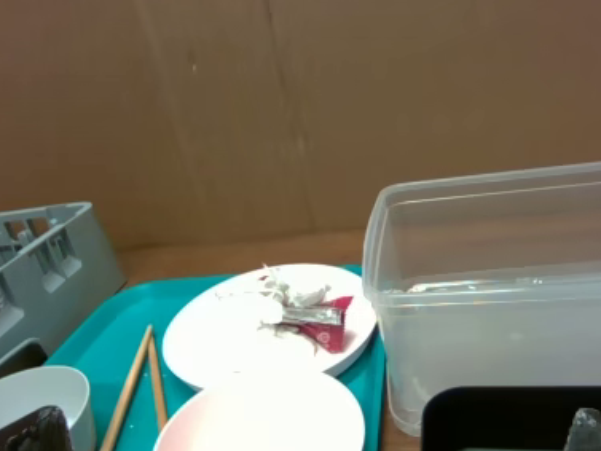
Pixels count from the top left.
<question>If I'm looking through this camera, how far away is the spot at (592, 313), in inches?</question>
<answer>10.4 in.</answer>
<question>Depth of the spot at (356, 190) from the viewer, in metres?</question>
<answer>0.616 m.</answer>
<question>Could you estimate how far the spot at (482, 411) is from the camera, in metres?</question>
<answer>0.288 m.</answer>
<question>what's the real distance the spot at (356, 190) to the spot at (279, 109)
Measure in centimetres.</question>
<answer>12.9 cm.</answer>
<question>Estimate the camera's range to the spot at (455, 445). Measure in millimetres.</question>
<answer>296 mm.</answer>
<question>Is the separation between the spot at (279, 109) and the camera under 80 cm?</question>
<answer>Yes.</answer>
